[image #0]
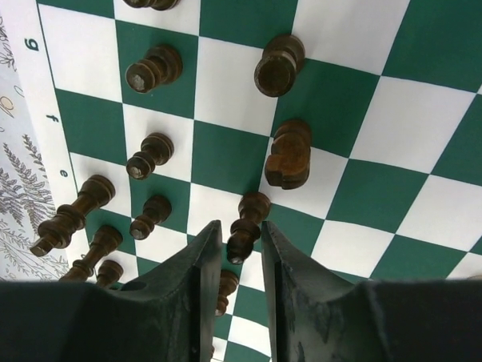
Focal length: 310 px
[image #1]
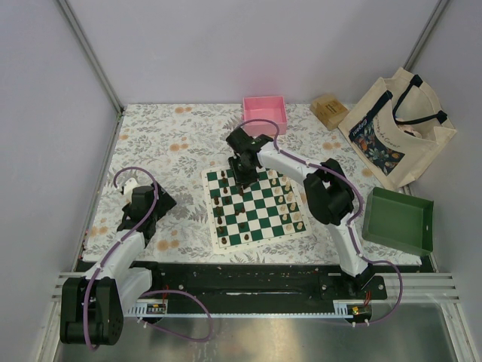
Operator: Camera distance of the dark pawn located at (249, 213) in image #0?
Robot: Approx. 15.7 centimetres.
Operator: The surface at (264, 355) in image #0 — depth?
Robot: Approx. 25.0 centimetres.
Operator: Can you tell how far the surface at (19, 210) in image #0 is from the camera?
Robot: Approx. 22.1 centimetres.
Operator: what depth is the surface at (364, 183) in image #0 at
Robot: Approx. 14.8 centimetres.
